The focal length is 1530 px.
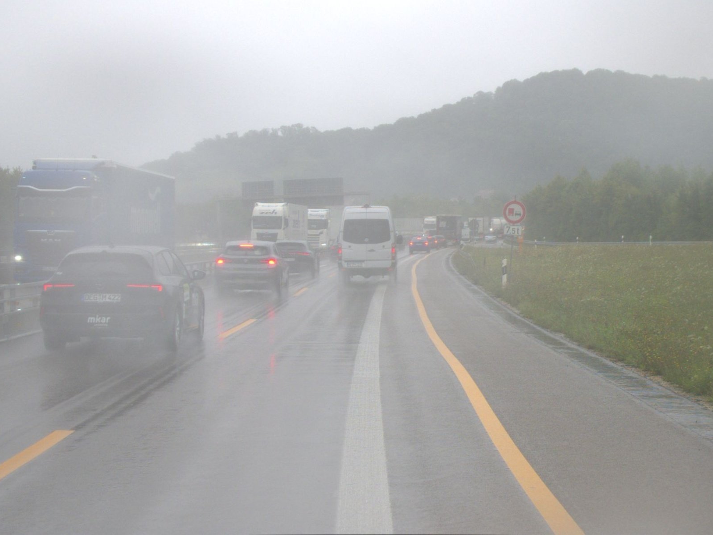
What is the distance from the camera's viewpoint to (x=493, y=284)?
4811 centimetres

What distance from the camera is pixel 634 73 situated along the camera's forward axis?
47145 mm

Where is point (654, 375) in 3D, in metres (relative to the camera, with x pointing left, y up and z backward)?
(-3.63, -1.31, -18.56)

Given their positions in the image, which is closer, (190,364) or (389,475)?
(389,475)

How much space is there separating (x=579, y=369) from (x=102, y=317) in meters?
30.7

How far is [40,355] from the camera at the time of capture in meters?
19.1

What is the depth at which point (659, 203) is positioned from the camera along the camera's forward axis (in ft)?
154

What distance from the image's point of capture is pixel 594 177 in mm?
47497

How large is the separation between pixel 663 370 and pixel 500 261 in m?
29.8

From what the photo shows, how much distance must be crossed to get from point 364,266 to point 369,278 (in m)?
2.08

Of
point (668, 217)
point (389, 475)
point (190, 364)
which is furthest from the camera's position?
point (668, 217)

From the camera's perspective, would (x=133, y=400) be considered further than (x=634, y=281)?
No

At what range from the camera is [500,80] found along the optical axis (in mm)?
47737

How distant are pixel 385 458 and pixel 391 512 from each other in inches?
88.5

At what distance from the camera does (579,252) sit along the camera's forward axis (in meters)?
47.8

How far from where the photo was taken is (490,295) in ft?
158

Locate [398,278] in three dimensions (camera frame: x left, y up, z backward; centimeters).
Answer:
(-133, -35, -4825)

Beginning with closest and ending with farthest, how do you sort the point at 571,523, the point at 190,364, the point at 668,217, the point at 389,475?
the point at 571,523 < the point at 389,475 < the point at 190,364 < the point at 668,217

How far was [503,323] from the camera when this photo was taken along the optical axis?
4790 cm

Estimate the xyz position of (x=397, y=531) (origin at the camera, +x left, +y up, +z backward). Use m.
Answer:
(-0.21, -1.37, -7.99)

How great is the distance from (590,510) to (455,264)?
131 feet

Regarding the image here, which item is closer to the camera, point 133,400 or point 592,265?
point 133,400

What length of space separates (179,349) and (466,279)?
95.6 feet
